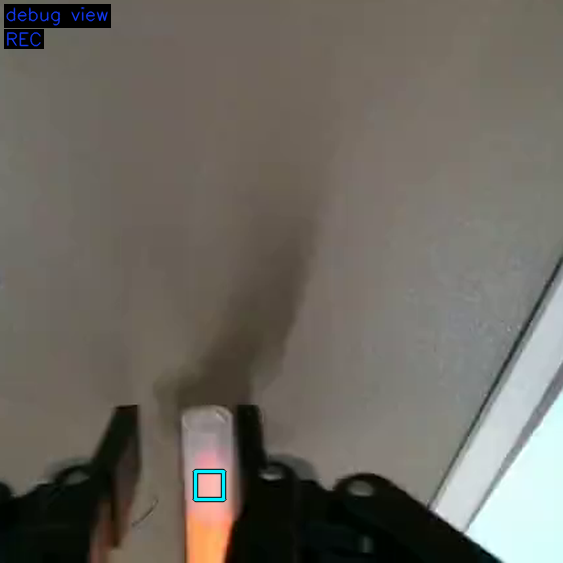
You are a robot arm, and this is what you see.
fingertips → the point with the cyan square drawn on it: 1.1 inches
